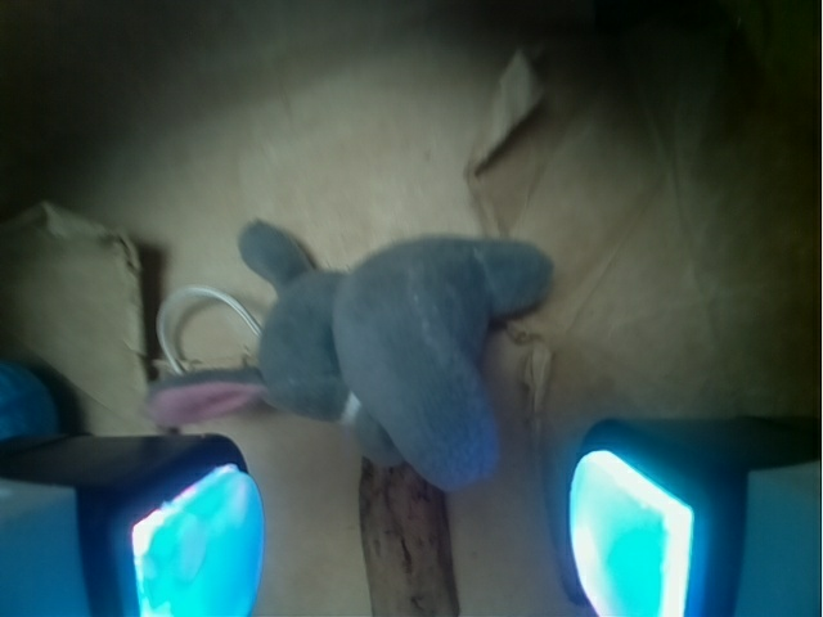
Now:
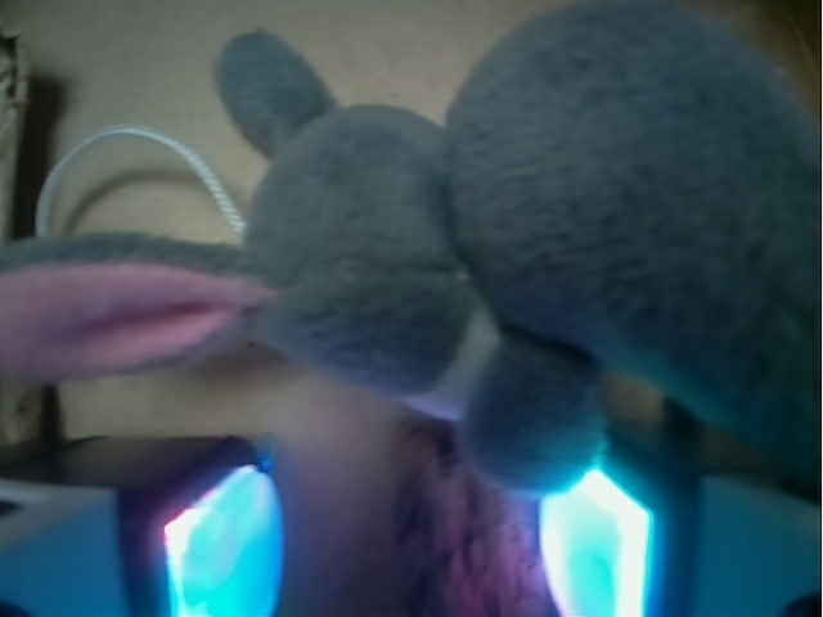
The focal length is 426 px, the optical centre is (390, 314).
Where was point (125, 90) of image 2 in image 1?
[196, 251]
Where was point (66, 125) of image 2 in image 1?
[168, 273]
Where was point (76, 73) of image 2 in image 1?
[168, 242]
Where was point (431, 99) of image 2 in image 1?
[367, 238]
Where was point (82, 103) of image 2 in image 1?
[175, 260]
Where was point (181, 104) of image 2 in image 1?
[228, 257]
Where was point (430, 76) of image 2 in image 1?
[366, 222]
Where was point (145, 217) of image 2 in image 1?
[216, 324]
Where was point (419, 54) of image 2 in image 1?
[359, 209]
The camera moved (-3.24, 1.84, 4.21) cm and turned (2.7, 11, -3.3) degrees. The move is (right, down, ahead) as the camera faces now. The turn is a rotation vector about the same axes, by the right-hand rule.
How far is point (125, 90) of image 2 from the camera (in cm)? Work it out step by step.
In image 1: (196, 251)
Lens distortion: too large to triangulate
Depth ≈ 6.1 cm
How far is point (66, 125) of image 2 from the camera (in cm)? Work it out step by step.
In image 1: (168, 273)
Lens distortion: too large to triangulate
Depth ≈ 6.0 cm
